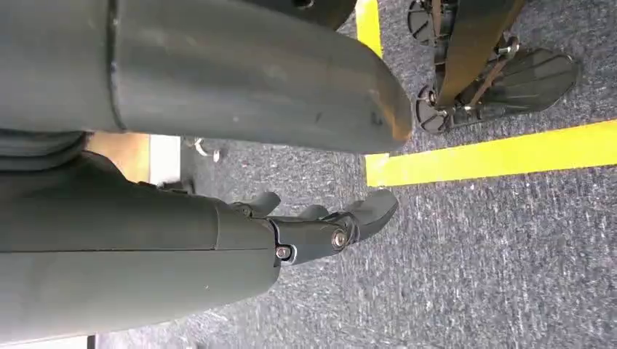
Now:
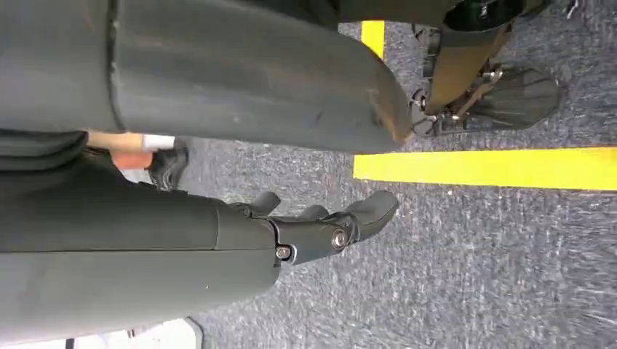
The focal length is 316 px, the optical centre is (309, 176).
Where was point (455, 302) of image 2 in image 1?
[497, 304]
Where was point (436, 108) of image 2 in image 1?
[446, 101]
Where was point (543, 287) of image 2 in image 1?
[593, 275]
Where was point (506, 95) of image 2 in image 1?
[516, 79]
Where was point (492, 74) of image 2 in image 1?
[508, 48]
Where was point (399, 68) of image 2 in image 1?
[399, 70]
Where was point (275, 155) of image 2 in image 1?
[284, 174]
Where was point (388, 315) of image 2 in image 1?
[423, 327]
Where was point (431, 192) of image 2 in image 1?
[452, 189]
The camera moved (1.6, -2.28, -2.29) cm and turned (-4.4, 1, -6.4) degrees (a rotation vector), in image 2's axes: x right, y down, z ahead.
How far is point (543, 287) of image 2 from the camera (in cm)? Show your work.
In image 1: (593, 275)
Lens distortion: small
Corrected for the turn = (593, 275) rotated by (4.4, -1, 6.4) degrees = (566, 277)
Disparity in x = 566 - 543 = 23 px
Pixels from centre = 566 - 309 = 257 px
Depth = (focal length * move right - pixels from centre * move ahead) / disparity = (316 * 1.6 - 257 * (-2.29)) / 23 = (505.6 - (-588.53)) / 23 = 1094.13 / 23 = 47.6 cm
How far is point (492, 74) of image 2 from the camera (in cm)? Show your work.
In image 1: (508, 48)
Lens distortion: small
Corrected for the turn = (508, 48) rotated by (4.4, -1, 6.4) degrees = (521, 44)
Disparity in y = 44 - 74 = -30 px
Pixels from centre = 44 - 176 = -132 px
Depth = (focal length * move down - pixels from centre * move ahead) / disparity = (316 * (-2.28) - (-132) * (-2.29)) / (-30) = (-720.48 - 302.28) / (-30) = -1022.76 / (-30) = 34.1 cm
